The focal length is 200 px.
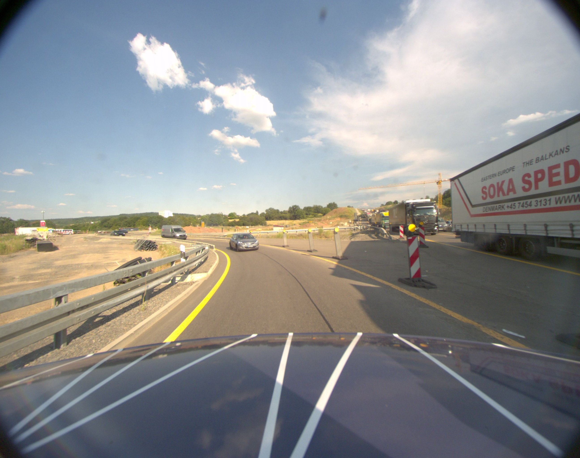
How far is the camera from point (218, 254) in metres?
16.3

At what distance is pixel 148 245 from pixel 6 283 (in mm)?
12423

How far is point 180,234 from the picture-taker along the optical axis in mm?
34453

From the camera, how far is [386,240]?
18619mm

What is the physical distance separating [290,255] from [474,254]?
9372 mm

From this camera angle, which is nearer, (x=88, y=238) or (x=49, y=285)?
(x=49, y=285)

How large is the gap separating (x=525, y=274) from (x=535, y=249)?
1351 millimetres

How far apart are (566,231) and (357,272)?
18.3ft

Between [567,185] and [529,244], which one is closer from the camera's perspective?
[567,185]

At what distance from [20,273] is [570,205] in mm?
27972

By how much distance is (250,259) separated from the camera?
41.0 feet

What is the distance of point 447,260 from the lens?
8540 mm

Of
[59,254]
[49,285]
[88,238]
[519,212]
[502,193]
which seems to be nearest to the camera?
[519,212]

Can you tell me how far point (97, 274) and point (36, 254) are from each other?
16.6 m

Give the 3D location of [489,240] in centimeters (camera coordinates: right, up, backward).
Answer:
(873, -40, -898)

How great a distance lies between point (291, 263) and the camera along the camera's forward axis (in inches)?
403

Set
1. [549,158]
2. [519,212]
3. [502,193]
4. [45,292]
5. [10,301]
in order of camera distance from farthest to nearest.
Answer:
[45,292] > [10,301] > [502,193] > [519,212] > [549,158]

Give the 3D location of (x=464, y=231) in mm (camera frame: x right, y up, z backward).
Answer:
(9247, -23, -10851)

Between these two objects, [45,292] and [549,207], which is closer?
[549,207]

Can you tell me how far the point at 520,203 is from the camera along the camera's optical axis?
6984mm

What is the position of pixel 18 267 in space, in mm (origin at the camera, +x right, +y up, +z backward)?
(-21843, -2878, -16334)

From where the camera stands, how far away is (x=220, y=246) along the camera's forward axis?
23225 millimetres

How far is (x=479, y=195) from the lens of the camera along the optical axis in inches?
368
